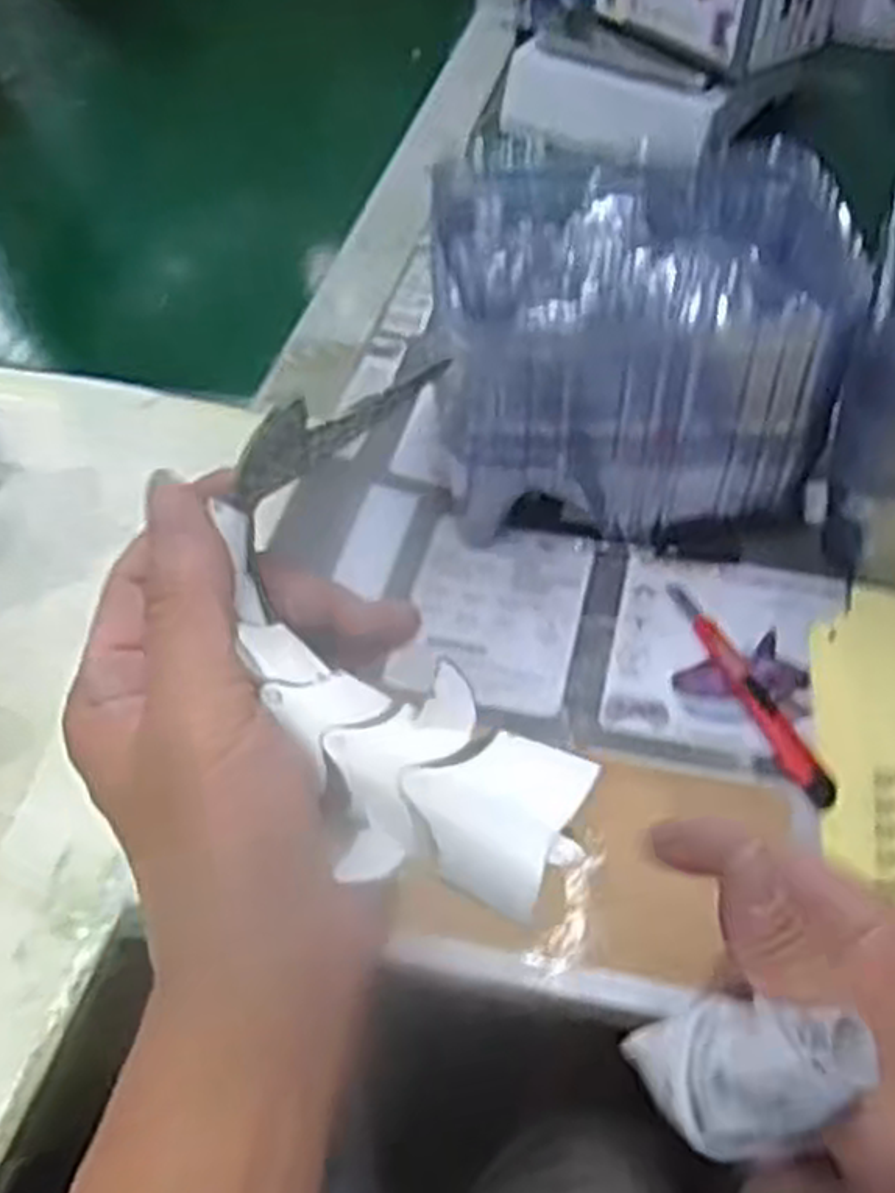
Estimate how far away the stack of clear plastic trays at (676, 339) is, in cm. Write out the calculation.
Edge pixels: (434, 314), (868, 314)
True size ~ 23.9 cm
Size in pixels = 868 - 434 = 434 px
Focal length ~ 1180 px
Distance = focal length * true size / size in pixels = 1180 * 23.9 / 434 = 65.0 cm
